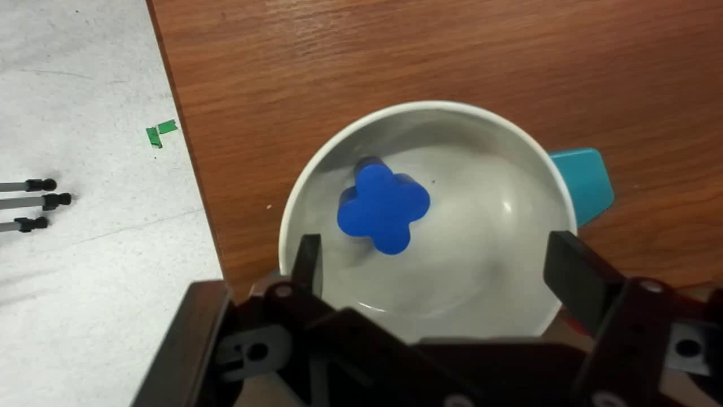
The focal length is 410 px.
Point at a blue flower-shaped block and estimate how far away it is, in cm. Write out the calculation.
Position in the image: (385, 202)
Opposite edges: (364, 236), (400, 173)
Span in the image = sqrt((400 - 364)^2 + (236 - 173)^2) = 73 px
True span ≈ 3.6 cm
Distance = focal length * true span / span in the image = 410 * 3.6 / 73 = 20.2 cm
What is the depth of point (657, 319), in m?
0.096
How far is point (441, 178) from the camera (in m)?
0.216
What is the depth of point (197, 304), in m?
0.106
